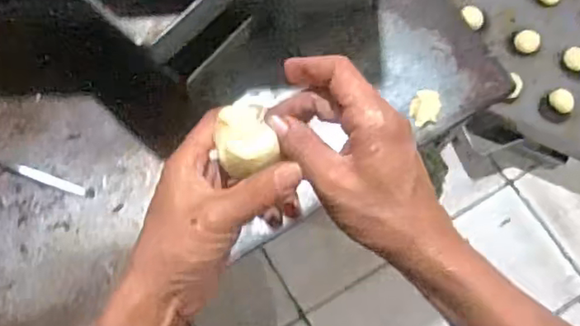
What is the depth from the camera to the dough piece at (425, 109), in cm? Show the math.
Edge pixels: (422, 89), (422, 128)
Real size across the view ≈ 4.7 cm
Size in the image = 128 − 89 = 39 px
Focal length ≈ 600 px
Distance from the camera = focal length × real size / size in the image = 600 × 4.7 / 39 = 72.3 cm
